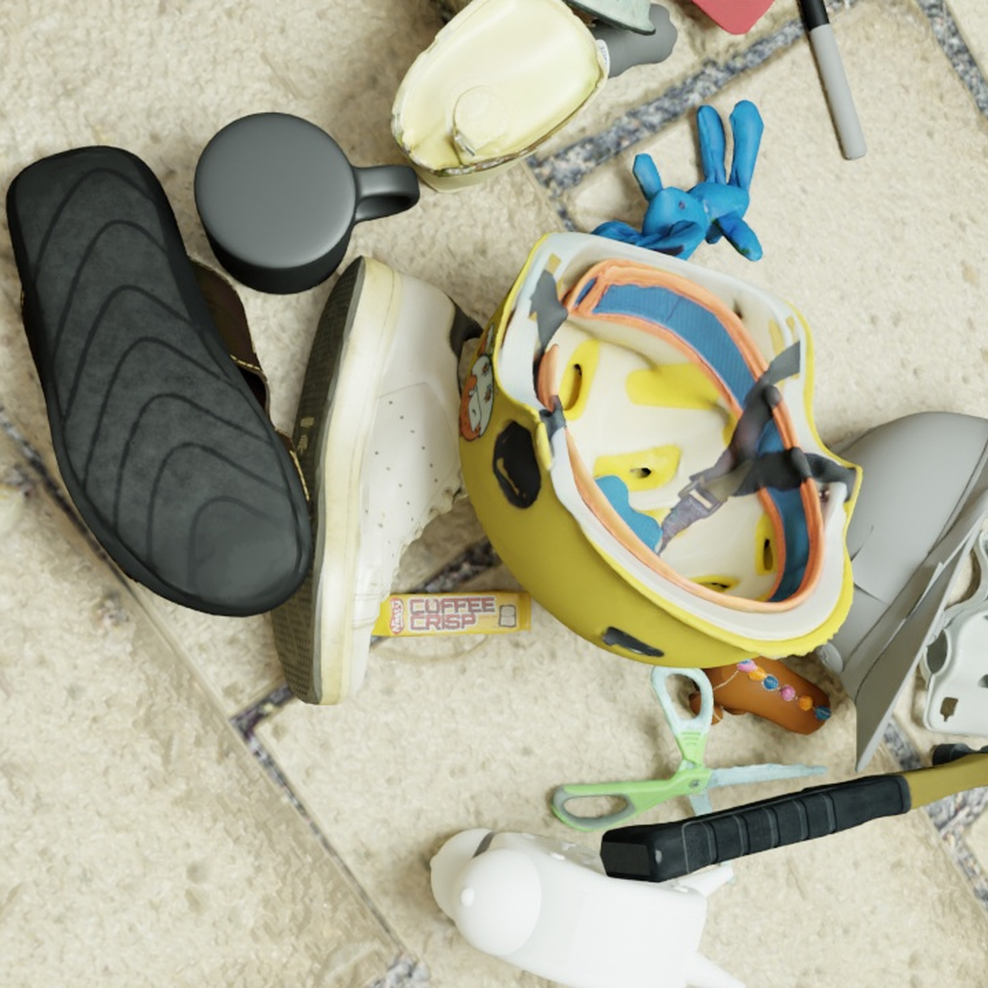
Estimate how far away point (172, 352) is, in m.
0.60
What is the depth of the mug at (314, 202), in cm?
66.2
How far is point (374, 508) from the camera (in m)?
0.64
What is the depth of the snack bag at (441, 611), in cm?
72.4
